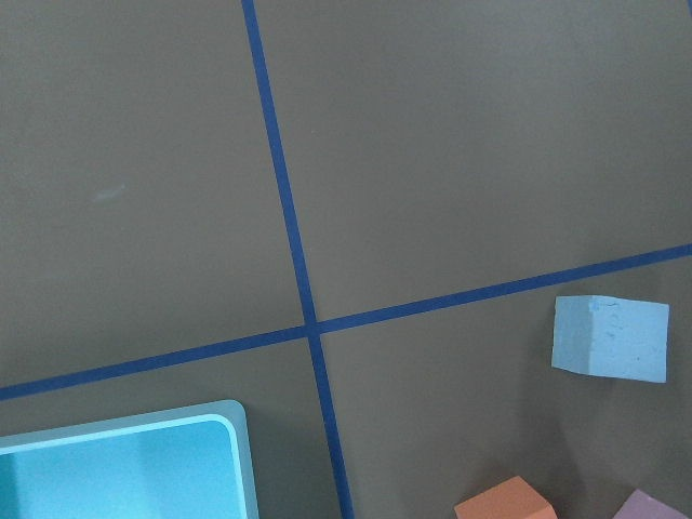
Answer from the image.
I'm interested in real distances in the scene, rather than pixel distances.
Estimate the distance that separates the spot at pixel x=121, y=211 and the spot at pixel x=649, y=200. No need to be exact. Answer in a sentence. distance from the spot at pixel x=121, y=211 to the spot at pixel x=649, y=200 is roughly 0.46 m
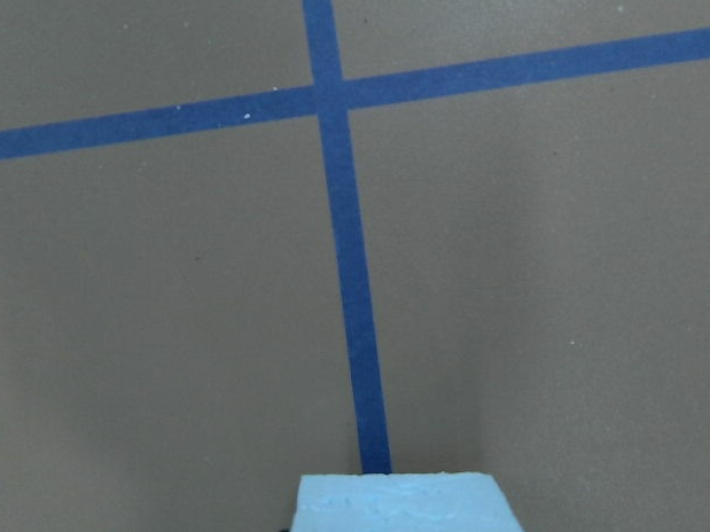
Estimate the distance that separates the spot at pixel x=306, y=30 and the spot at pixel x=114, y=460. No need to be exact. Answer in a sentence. distance from the spot at pixel x=306, y=30 to the spot at pixel x=114, y=460 is roughly 0.16 m
